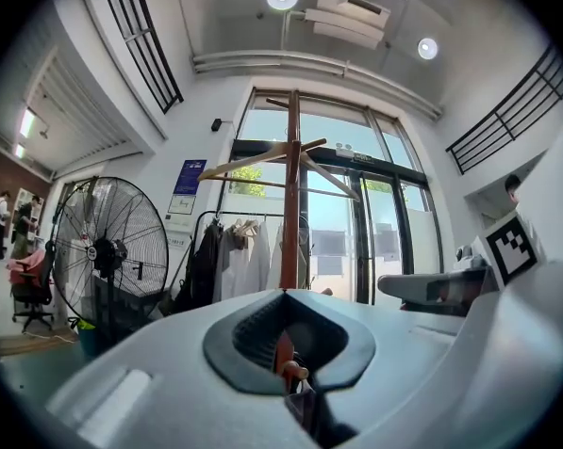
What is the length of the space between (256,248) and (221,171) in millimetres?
711

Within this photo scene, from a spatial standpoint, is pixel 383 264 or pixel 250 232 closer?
pixel 250 232

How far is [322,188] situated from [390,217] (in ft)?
3.604

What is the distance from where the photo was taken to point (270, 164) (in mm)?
1844

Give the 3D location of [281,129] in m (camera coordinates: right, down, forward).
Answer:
(-0.004, -1.491, 1.977)

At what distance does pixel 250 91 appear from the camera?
2087mm

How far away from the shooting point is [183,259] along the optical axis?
3.506ft

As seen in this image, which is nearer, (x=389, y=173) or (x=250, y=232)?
(x=250, y=232)

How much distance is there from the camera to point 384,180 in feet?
6.251

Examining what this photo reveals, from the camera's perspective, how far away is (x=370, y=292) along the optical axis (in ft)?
4.728

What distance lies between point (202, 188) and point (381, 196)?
231.6cm

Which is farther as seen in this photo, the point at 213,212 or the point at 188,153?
the point at 188,153

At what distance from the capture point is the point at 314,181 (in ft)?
5.821

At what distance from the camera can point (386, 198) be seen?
71.69 inches

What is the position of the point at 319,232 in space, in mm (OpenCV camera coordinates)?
(432, 87, 1597)

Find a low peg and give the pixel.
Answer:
(296, 371)

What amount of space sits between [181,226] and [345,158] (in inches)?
86.66

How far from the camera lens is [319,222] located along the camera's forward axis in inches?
64.03
